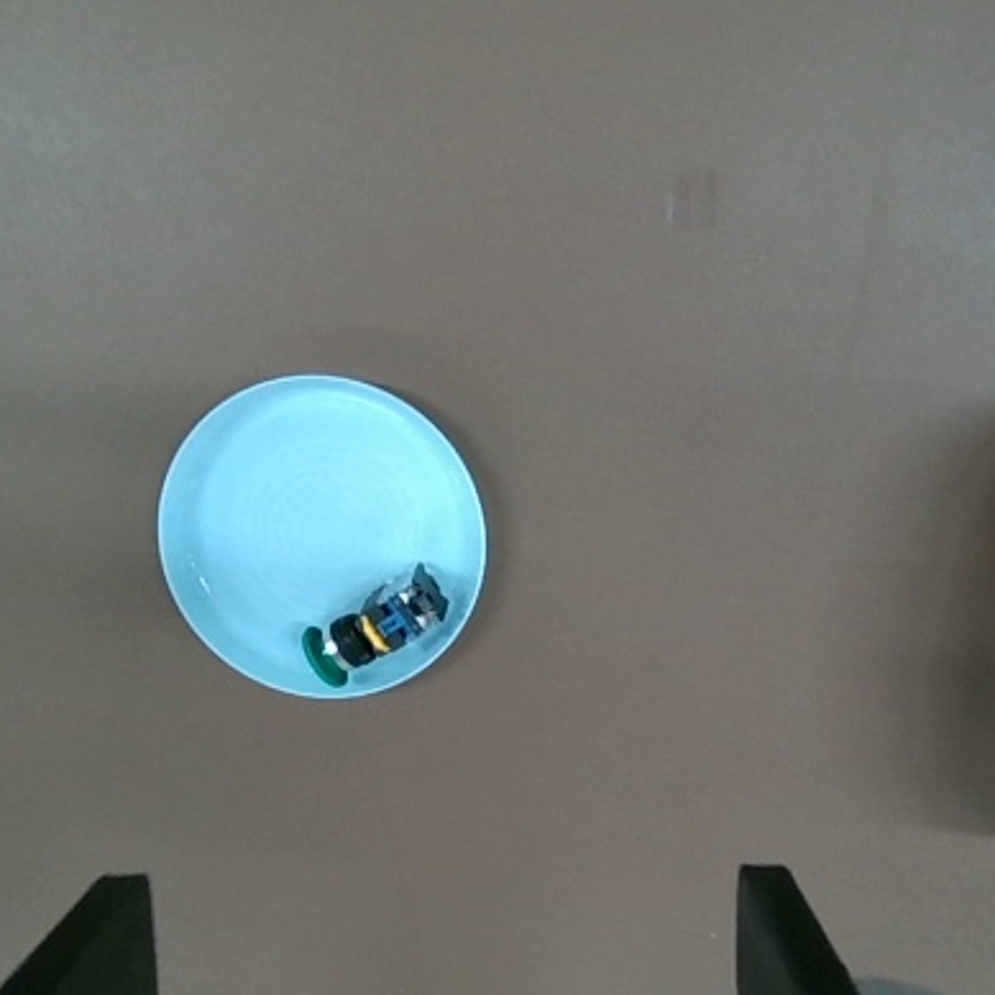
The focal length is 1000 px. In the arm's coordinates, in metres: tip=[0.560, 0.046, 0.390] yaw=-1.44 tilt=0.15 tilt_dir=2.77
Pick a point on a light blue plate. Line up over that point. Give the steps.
Light blue plate: at (315, 484)
Spot straight below the gripper: (547, 468)
Gap right in the image ≈ -0.130 m
Gap up in the image ≈ -0.007 m
Image right, in the arm's axes = (cos(yaw), sin(yaw)) = (cos(-1.44), sin(-1.44)) = (0.130, -0.991)
Image up, in the arm's axes = (-sin(yaw), cos(yaw)) = (0.991, 0.130)
Move = gap right · image right + gap up · image up = -0.130 · (0.130, -0.991) + (-0.007) · (0.991, 0.130) = (-0.024, 0.128) m
Target = tip + move = (0.560, 0.046) + (-0.024, 0.128) = (0.536, 0.174) m
Length of the move = √((-0.024)² + 0.128²) = 0.130 m
Lined up before the move (within 0.02 m)? 0.130 ≥ 0.02, so no
